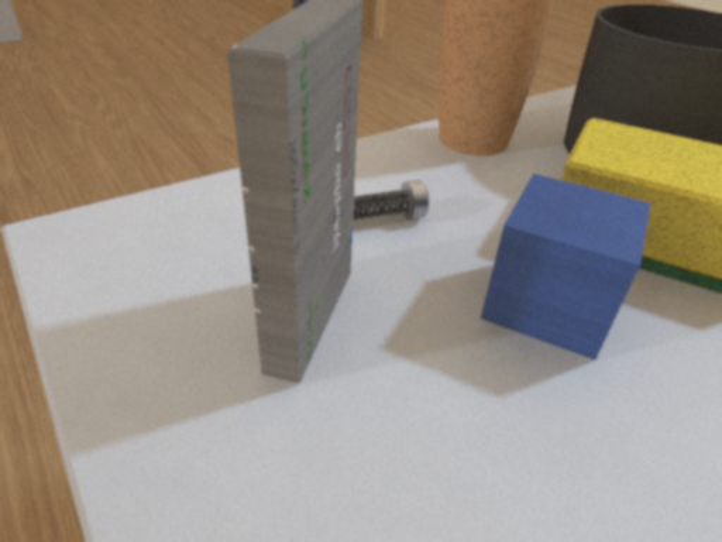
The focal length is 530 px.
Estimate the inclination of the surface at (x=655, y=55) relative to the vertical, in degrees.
~0°
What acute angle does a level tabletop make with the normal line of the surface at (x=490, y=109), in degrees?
~6°
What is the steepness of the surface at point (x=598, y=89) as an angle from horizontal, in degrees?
~88°
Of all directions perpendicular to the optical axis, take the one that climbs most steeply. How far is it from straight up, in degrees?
~38°
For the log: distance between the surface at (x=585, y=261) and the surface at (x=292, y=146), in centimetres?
~10.4 centimetres
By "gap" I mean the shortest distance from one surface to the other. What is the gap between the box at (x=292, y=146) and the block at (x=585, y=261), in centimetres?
~5.5 centimetres
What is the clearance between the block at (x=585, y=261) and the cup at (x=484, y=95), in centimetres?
~9.8 centimetres
